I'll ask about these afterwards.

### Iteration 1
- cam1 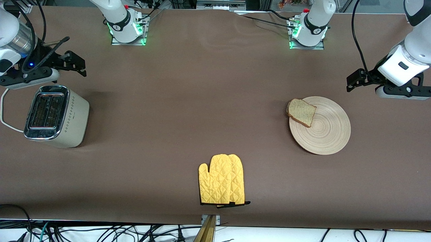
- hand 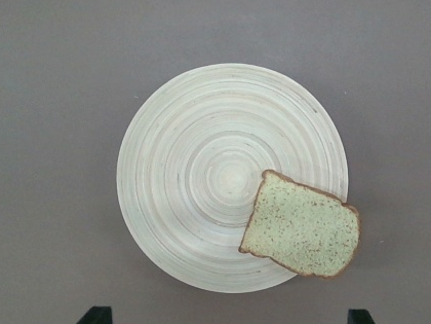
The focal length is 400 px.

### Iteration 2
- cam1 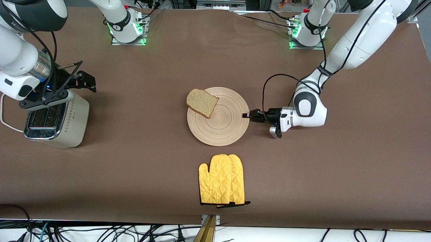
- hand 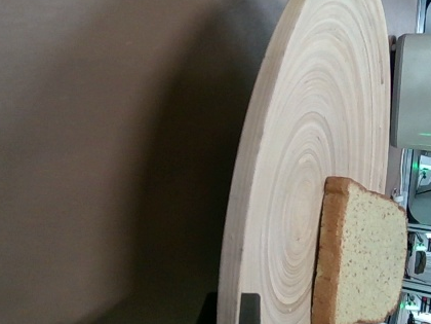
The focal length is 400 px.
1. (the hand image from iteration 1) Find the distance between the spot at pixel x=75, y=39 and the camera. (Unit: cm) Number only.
55.2
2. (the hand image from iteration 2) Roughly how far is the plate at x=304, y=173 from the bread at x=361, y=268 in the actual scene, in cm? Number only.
11.0
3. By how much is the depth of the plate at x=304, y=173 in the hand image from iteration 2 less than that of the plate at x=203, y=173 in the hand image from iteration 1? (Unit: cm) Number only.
30.9
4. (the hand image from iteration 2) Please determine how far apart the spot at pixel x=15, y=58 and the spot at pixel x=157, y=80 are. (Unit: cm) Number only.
6.0
